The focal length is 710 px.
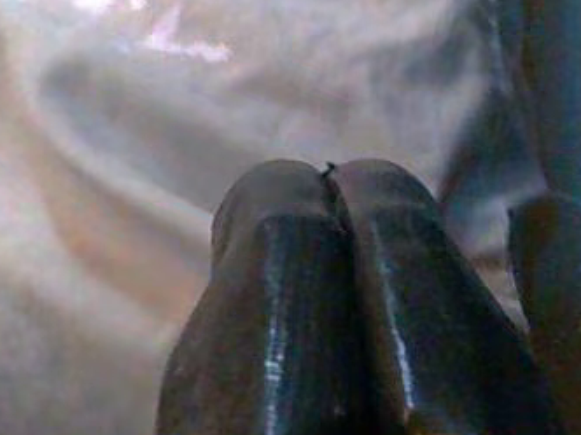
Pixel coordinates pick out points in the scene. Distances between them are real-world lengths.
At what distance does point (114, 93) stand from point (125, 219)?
0.037m

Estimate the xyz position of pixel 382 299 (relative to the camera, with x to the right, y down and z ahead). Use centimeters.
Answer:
(0.8, 0.7, 6.4)

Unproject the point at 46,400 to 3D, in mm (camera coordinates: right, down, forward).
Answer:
(-63, 47, 187)

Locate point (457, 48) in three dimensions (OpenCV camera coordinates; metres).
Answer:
(0.044, -0.045, 0.180)

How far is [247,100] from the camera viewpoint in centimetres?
18.2

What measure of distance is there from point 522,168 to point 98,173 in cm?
11.3

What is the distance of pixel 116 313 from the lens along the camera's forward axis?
17.8 centimetres

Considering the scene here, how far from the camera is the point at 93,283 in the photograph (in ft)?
0.592

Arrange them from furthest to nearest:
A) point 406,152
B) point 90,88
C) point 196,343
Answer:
point 90,88
point 406,152
point 196,343

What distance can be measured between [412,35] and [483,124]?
30mm

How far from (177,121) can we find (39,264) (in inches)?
2.06

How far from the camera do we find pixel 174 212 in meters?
0.177

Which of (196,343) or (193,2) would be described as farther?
(193,2)

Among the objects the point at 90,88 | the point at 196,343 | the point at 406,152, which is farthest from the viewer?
the point at 90,88

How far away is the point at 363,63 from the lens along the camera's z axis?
7.03 inches

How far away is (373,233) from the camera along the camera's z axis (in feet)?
0.230

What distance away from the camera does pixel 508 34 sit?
192mm

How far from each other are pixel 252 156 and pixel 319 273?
11.5cm

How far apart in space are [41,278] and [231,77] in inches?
2.85

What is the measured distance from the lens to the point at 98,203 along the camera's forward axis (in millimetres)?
184

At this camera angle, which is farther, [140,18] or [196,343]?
[140,18]

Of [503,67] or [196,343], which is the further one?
[503,67]

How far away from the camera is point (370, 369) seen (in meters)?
0.061
